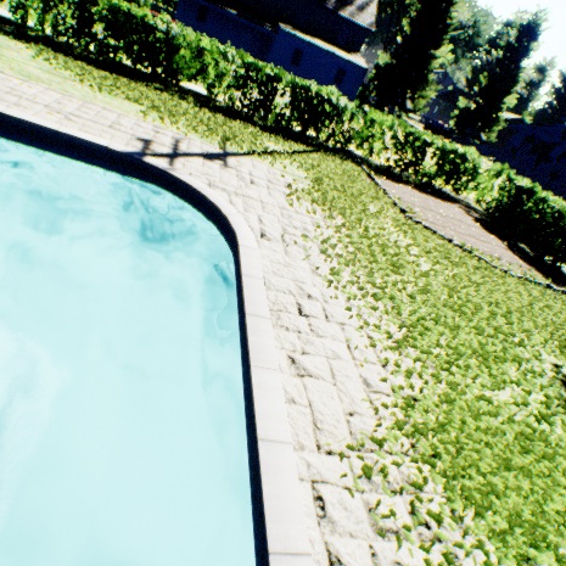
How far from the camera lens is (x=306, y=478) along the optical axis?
3018 millimetres

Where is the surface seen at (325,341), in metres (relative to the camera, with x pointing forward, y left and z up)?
(4.69, -0.51, -0.72)

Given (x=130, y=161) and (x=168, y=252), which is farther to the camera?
(x=168, y=252)

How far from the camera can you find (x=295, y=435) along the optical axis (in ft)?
11.0

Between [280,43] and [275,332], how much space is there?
4366cm

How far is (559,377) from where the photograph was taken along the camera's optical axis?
6375 millimetres

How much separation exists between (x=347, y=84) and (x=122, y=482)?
1820 inches

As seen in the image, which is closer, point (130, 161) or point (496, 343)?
point (496, 343)

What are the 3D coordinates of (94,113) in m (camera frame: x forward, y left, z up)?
(8.38, 4.03, 3.57)

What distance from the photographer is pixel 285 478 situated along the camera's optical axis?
9.52ft

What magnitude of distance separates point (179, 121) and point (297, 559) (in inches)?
414

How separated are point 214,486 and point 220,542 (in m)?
0.69

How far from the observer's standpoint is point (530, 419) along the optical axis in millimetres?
4861

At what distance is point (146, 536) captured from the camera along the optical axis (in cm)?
463

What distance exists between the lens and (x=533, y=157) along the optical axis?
162 feet

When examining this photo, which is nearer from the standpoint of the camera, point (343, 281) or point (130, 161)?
point (343, 281)

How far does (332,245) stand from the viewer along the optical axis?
7.27 m

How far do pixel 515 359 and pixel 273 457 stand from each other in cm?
487

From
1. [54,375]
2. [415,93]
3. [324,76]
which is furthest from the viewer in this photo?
[324,76]

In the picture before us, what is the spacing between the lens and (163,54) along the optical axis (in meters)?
12.9

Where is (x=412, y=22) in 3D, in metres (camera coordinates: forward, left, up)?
(36.65, -11.45, 23.18)

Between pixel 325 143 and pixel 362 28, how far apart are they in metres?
38.4

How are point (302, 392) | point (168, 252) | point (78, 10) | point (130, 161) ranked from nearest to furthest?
point (302, 392)
point (130, 161)
point (168, 252)
point (78, 10)
